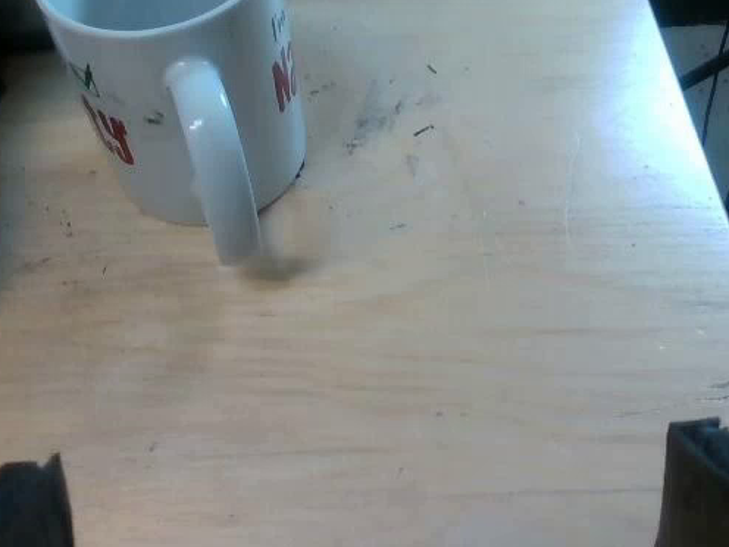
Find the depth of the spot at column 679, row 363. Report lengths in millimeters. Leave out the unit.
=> 312
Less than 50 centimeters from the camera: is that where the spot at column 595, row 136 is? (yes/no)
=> Yes
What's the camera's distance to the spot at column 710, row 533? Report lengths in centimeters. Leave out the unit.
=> 9.5
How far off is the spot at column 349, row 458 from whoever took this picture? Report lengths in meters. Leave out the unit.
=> 0.298
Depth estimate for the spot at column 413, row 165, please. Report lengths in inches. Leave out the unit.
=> 14.7
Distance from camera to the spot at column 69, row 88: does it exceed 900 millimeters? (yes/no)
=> No
